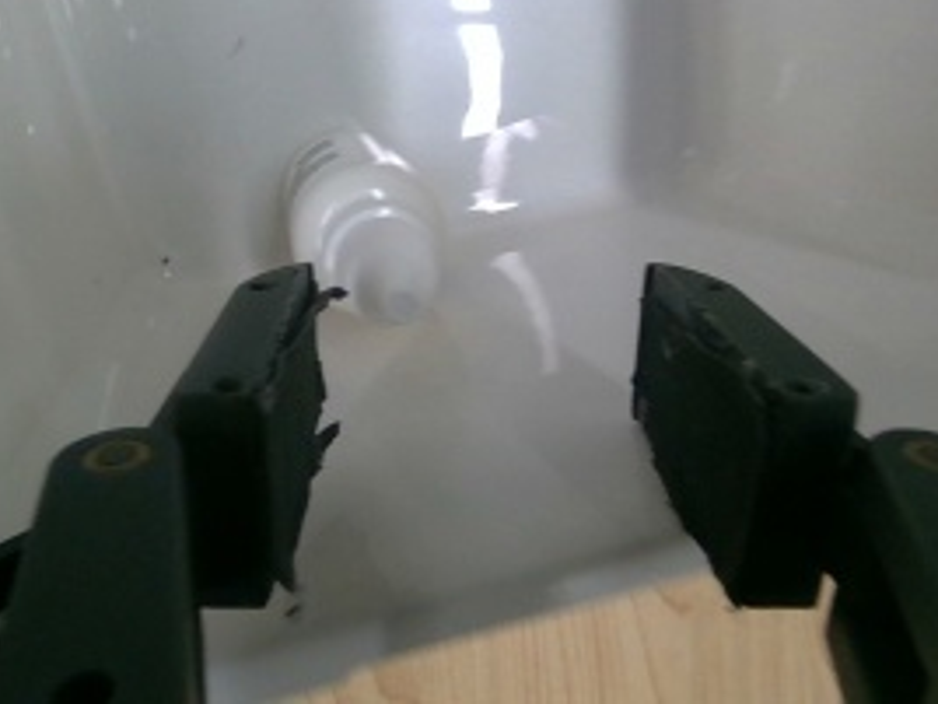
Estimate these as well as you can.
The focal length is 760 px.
* **grip width for the small white bottle near x=362, y=204:** 3.4 cm.
* **the small white bottle near x=362, y=204 range from camera:** 16.8 cm.
